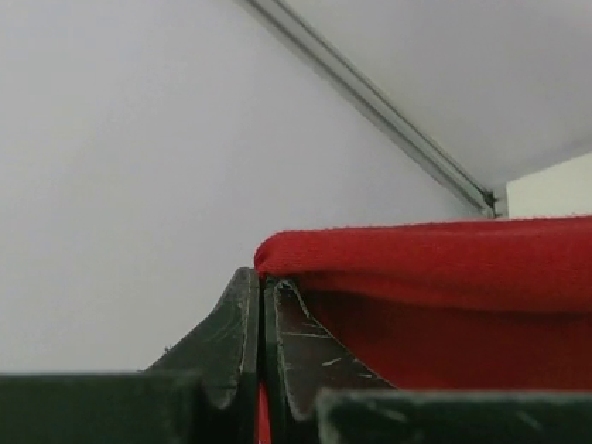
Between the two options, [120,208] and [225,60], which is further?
[225,60]

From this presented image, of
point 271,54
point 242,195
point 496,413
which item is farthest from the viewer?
point 271,54

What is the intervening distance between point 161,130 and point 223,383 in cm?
46.1

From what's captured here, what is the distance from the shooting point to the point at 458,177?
0.871m

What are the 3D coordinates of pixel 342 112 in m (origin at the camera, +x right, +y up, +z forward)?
(0.061, 0.145, 0.732)

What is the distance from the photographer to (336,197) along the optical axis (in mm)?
668

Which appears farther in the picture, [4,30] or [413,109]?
[413,109]

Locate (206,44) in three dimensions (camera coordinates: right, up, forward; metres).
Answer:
(-0.096, 0.192, 0.586)

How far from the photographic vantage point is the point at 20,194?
1.297 feet

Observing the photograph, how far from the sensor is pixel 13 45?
42.6 cm

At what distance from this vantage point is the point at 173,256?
47.5 cm

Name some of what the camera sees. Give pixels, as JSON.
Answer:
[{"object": "red cloth", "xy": [509, 293]}]

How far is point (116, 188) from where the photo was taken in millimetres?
455

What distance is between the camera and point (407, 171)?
80.8cm

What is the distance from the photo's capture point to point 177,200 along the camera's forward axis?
497 mm

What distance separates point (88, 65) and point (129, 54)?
0.158 feet

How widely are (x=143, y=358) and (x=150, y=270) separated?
0.236ft

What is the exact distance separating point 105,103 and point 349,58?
0.373 m
